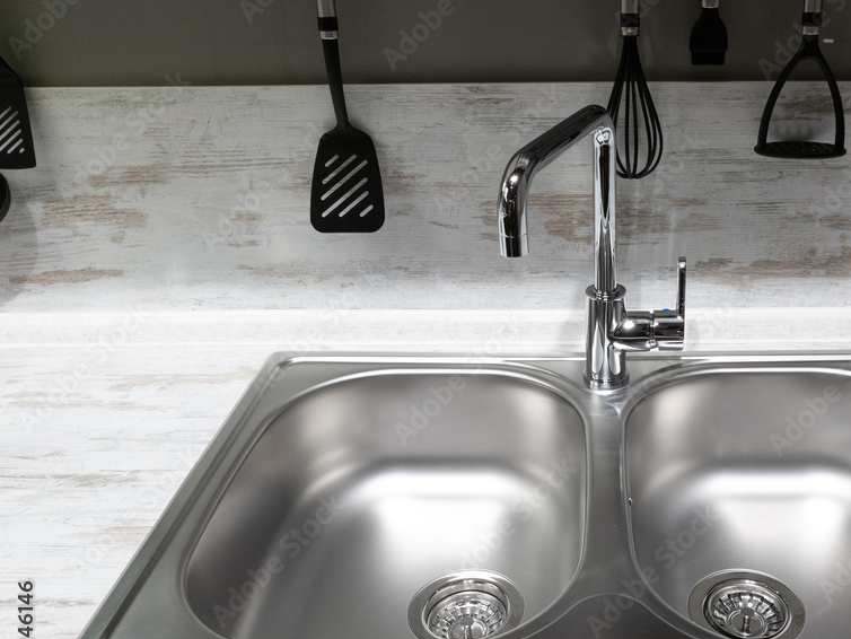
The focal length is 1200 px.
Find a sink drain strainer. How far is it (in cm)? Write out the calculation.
Location: (747, 607)
Endpoints: (691, 595), (803, 619)
Size in pixels = √((803 - 691)² + (619 - 595)²) = 115 px
Actual size ≈ 10.2 cm
Depth = focal length × actual size / size in pixels = 1200 × 10.2 / 115 = 106.4 cm
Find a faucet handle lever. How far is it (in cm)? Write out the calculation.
Location: (673, 318)
Endpoints: (666, 349), (685, 257)
Size in pixels = √((685 - 666)² + (349 - 257)²) = 94 px
Actual size ≈ 8.5 cm
Depth = focal length × actual size / size in pixels = 1200 × 8.5 / 94 = 108.5 cm
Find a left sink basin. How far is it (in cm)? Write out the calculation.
Location: (394, 515)
Endpoints: (184, 583), (584, 454)
Size in pixels = √((584 - 184)² + (583 - 454)²) = 420 px
Actual size ≈ 40.0 cm
Depth = focal length × actual size / size in pixels = 1200 × 40.0 / 420 = 114.3 cm
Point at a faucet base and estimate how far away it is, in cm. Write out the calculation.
Location: (604, 340)
Endpoints: (604, 291), (604, 390)
Size in pixels = 390 - 291 = 99 px
Actual size ≈ 9.2 cm
Depth = focal length × actual size / size in pixels = 1200 × 9.2 / 99 = 111.5 cm
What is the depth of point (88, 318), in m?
1.22
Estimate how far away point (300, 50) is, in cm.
112.4
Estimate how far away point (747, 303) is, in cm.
121.3
